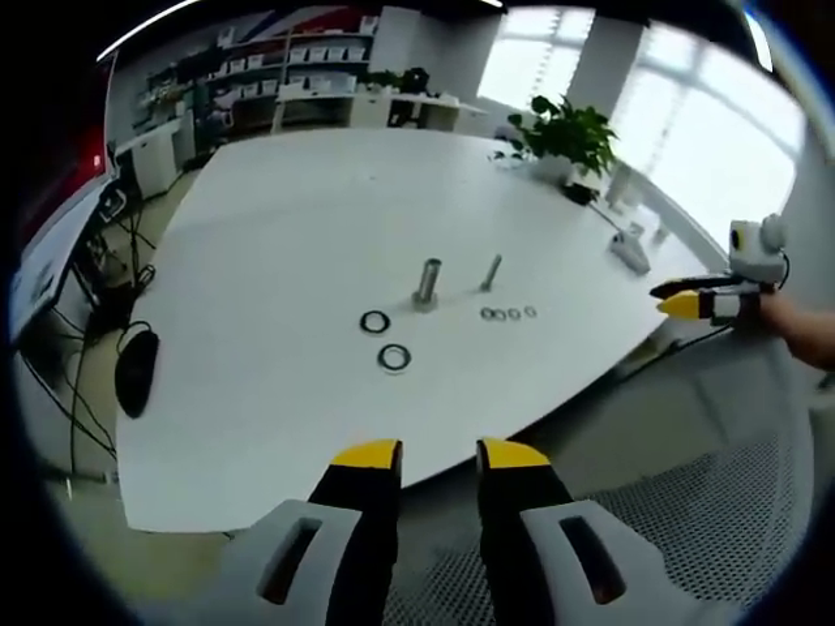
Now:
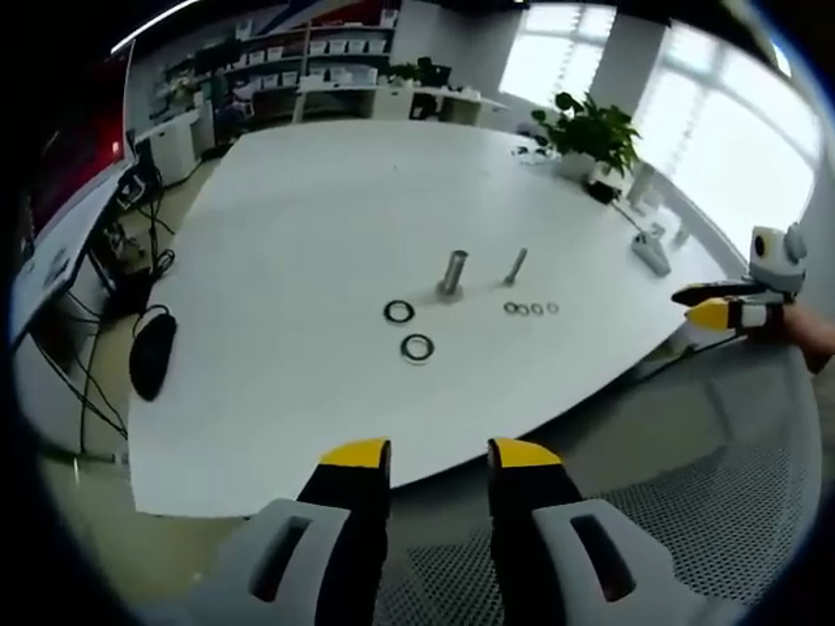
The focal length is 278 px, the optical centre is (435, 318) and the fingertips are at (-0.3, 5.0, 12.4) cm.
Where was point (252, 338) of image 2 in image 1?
[233, 352]
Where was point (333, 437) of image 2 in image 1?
[315, 448]
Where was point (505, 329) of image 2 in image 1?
[482, 335]
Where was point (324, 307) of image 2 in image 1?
[300, 320]
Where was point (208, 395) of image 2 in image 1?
[192, 410]
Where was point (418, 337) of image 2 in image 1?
[394, 347]
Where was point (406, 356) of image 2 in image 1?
[383, 366]
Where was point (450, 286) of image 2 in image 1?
[425, 294]
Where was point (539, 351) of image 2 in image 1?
[517, 355]
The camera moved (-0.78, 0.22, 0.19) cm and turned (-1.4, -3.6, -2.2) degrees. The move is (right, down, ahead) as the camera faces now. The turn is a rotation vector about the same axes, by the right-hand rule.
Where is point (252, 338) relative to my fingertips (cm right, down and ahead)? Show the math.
Same point in image 1: (233, 352)
Lens distortion: too large to triangulate
Depth by eye ~ 25.4 cm
Right of the camera ~ -19.9 cm
Down from the camera ~ 2.2 cm
From the fingertips = (right, down, depth) - fingertips = (-19.9, 2.2, 25.4) - (-0.3, 5.0, 12.4) = (-19.6, -2.8, 13.0) cm
Between the fingers? no
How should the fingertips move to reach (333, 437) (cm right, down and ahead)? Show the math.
Same point in image 1: (315, 448)
Lens distortion: too large to triangulate
Depth by eye ~ 21.7 cm
Right of the camera ~ -9.0 cm
Down from the camera ~ 10.5 cm
From the fingertips = (right, down, depth) - fingertips = (-9.0, 10.5, 21.7) - (-0.3, 5.0, 12.4) = (-8.7, 5.5, 9.3) cm
Between the fingers? no
